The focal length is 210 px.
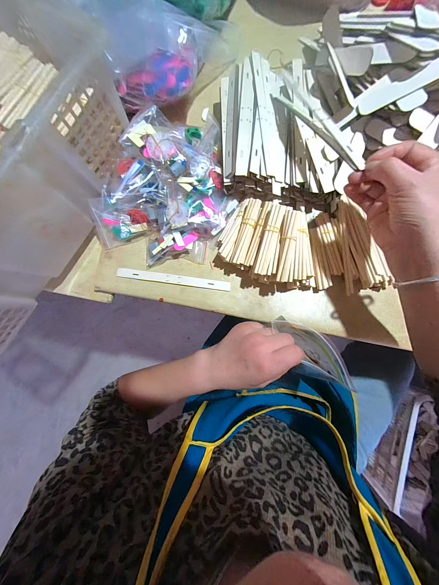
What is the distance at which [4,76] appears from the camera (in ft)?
0.946

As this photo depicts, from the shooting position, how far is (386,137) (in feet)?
1.083

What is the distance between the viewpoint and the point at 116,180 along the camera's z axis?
13.37 inches

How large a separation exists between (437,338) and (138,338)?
1106mm

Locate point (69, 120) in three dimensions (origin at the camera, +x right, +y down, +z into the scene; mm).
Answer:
(-178, -203, 250)

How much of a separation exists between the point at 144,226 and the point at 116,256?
0.074 m

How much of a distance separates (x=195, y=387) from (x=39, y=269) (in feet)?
0.997

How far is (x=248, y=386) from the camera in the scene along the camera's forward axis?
273 millimetres

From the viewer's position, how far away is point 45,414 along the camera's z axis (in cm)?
114.1

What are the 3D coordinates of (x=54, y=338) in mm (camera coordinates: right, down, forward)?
(-858, 237, 1099)

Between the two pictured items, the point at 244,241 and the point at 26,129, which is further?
the point at 244,241

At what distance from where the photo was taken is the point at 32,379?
43.75 inches

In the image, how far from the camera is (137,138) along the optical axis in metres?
0.313

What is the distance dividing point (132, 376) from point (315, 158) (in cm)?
45.3

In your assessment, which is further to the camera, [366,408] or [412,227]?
[366,408]

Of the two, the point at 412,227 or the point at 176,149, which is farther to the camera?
the point at 176,149

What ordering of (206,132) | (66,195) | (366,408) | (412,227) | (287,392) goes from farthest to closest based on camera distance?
(366,408) → (287,392) → (206,132) → (66,195) → (412,227)

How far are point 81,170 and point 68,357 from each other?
1.103 m

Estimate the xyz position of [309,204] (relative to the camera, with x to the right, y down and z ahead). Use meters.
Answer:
(0.155, -0.153, 0.365)

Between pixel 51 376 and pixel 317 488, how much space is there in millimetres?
1343

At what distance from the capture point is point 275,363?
0.258m

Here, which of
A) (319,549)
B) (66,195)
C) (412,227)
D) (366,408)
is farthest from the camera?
(366,408)

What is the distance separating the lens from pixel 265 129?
12.64 inches
